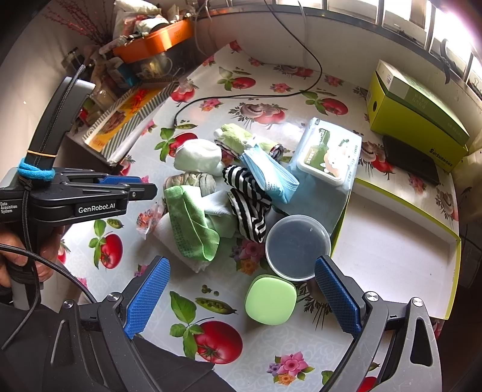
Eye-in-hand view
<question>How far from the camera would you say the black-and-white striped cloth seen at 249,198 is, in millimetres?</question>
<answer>226 mm</answer>
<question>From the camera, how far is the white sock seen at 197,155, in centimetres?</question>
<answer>24.5 cm</answer>
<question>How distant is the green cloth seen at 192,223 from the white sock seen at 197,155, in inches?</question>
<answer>3.8 in</answer>
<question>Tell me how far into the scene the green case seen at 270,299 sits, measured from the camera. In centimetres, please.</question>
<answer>16.3 cm</answer>
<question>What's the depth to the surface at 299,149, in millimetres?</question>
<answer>237 mm</answer>
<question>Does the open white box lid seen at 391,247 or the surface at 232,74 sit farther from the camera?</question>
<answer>the surface at 232,74</answer>
